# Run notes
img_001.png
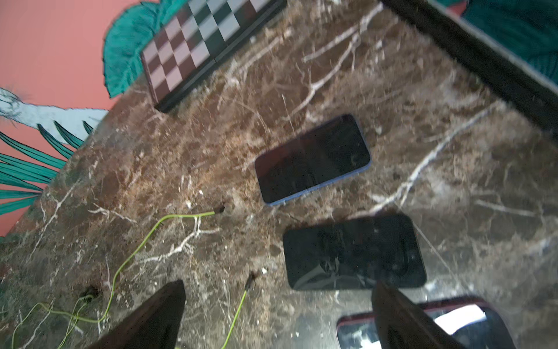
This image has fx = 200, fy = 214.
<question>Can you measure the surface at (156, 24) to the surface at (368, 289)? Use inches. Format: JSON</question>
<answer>{"value_in": 23.6}</answer>
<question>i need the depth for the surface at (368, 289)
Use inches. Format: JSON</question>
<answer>{"value_in": 8.6}</answer>
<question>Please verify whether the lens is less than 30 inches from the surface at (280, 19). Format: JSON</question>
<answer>{"value": true}</answer>
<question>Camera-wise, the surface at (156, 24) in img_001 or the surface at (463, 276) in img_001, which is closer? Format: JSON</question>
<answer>{"value": "surface at (463, 276) in img_001"}</answer>
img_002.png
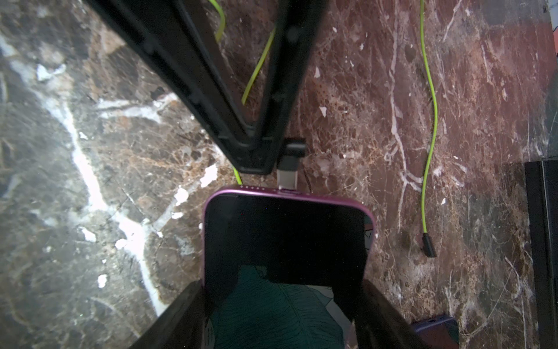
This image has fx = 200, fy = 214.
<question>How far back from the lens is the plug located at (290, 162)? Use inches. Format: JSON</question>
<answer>{"value_in": 3.0}</answer>
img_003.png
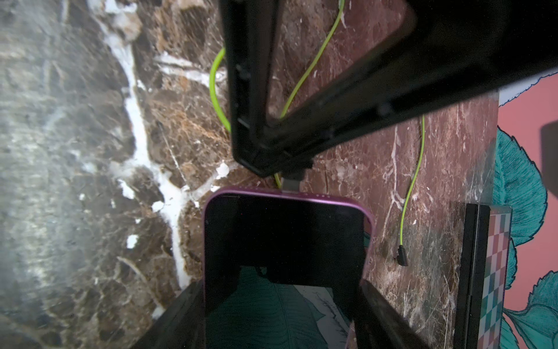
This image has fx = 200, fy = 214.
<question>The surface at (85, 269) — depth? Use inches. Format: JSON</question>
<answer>{"value_in": 3.6}</answer>
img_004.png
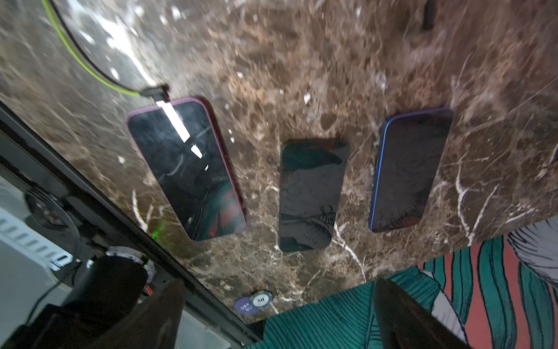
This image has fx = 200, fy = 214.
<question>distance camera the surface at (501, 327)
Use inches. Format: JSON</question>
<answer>{"value_in": 11.6}</answer>
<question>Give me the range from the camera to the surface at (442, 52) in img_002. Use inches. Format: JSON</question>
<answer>{"value_in": 8.3}</answer>
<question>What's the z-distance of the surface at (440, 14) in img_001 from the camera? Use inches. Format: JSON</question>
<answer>{"value_in": 9.2}</answer>
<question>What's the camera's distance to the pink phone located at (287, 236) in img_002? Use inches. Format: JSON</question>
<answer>{"value_in": 3.1}</answer>
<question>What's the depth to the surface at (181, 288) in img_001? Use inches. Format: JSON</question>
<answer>{"value_in": 3.6}</answer>
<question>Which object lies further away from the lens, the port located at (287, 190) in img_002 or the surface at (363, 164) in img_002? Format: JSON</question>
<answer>{"value": "surface at (363, 164) in img_002"}</answer>
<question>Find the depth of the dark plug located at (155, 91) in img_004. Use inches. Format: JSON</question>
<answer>{"value_in": 6.3}</answer>
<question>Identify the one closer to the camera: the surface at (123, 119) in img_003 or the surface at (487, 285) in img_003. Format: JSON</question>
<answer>{"value": "surface at (123, 119) in img_003"}</answer>
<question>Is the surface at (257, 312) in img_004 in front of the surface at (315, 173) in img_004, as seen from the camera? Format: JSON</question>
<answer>{"value": false}</answer>
